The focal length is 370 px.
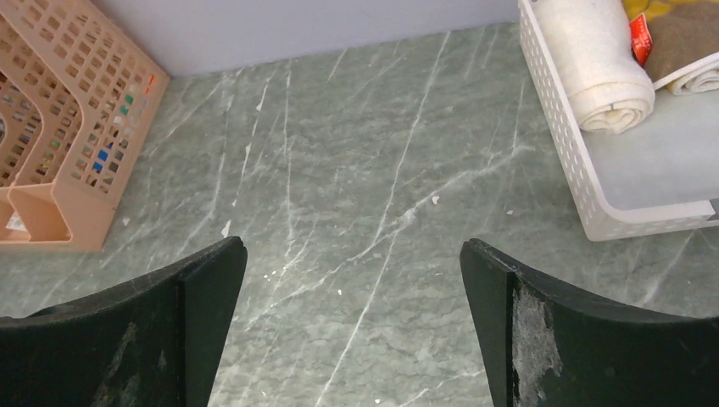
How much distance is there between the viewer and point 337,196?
1.432 ft

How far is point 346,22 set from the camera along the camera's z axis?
0.51 metres

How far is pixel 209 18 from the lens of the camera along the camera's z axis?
20.67 inches

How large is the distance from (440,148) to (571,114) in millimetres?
144

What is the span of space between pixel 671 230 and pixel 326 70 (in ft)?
1.46

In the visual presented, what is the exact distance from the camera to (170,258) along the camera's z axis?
1.543 feet

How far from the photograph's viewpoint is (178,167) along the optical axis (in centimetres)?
53.9

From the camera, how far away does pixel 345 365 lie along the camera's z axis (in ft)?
1.15

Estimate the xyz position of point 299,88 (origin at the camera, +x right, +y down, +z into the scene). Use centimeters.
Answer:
(-9.7, -16.5, 53.5)

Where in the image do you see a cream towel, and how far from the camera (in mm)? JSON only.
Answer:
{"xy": [602, 76], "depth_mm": 326}

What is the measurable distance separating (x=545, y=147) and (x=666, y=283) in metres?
0.16

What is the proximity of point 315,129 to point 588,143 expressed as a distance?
0.32 metres

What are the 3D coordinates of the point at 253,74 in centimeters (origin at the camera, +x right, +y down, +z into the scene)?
(-17.9, -20.2, 58.1)

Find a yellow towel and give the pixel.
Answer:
(649, 8)

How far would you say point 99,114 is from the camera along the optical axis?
1.718 ft

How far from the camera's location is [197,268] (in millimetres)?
109

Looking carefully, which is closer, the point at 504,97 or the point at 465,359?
the point at 465,359

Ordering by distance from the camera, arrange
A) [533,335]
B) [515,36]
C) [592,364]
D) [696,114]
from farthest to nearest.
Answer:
1. [515,36]
2. [696,114]
3. [533,335]
4. [592,364]

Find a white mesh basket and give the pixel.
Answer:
(576, 170)

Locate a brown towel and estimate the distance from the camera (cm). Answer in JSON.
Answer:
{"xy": [678, 47], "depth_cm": 33.3}
